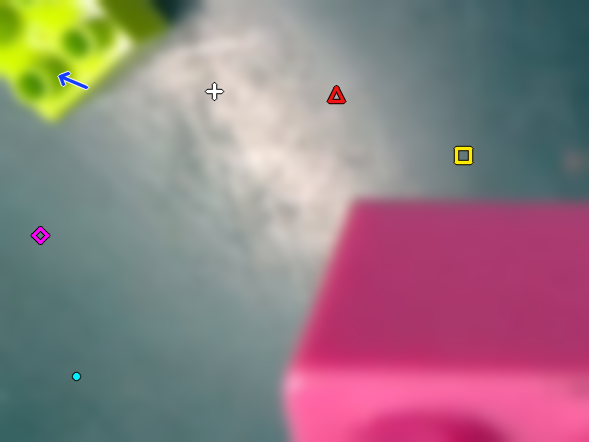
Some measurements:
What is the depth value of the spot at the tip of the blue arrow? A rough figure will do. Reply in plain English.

0.17m from the camera.

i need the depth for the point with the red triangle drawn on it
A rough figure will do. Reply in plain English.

Approximately 0.17m.

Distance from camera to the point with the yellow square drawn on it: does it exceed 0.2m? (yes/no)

no

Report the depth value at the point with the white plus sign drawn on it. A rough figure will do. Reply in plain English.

0.18m or so.

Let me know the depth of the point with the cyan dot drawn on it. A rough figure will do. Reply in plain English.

Roughly 0.24m from the viewpoint.

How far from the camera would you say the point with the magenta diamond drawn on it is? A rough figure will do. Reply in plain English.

Close to 0.22m.

